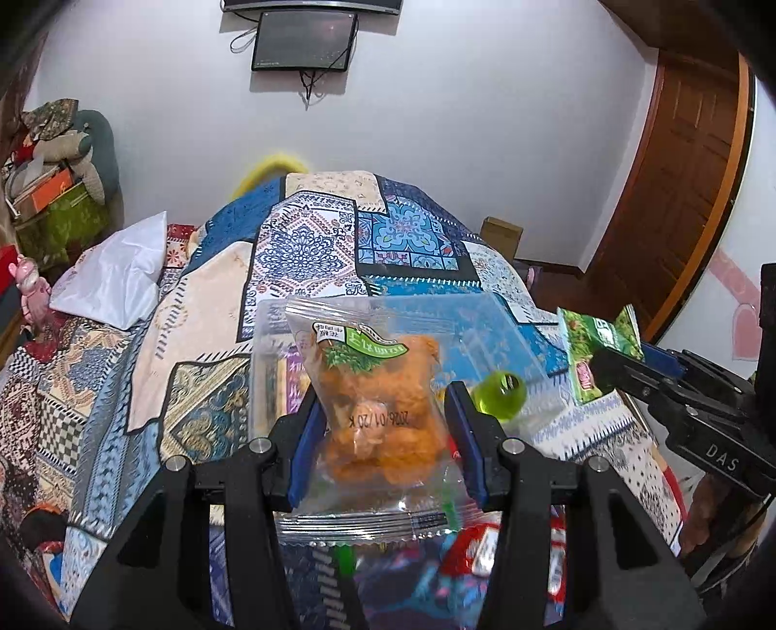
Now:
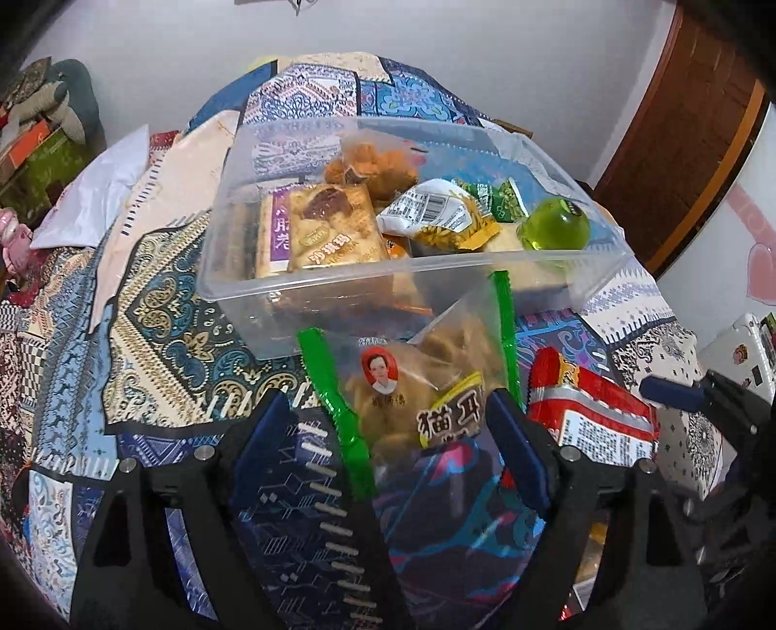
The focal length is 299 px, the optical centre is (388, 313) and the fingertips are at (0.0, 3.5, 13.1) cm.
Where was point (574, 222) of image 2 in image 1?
[511, 394]
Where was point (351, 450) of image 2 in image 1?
[341, 549]
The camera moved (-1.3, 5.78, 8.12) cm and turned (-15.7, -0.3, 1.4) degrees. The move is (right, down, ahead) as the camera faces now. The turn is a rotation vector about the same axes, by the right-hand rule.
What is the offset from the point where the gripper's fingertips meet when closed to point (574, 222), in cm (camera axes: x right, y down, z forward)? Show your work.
In image 1: (511, 394)
Lens distortion: too large to triangulate
Depth: about 15.6 cm
Right of the camera: about 11.7 cm
Down from the camera: about -5.7 cm
Offset = (right, down, depth) - fingertips = (11.7, -5.7, 15.6) - (0.0, 3.5, 13.1) = (11.7, -9.2, 2.5) cm
Is that point where the fingertips would close? no
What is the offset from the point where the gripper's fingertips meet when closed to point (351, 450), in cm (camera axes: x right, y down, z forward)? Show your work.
In image 1: (341, 549)
Lens distortion: too large to triangulate
Depth: about 11.3 cm
Right of the camera: about -1.5 cm
Down from the camera: about 5.7 cm
Offset = (right, down, depth) - fingertips = (-1.5, 5.7, 11.3) - (0.0, 3.5, 13.1) = (-1.5, 2.2, -1.8) cm
Is that point where the fingertips would close? maybe
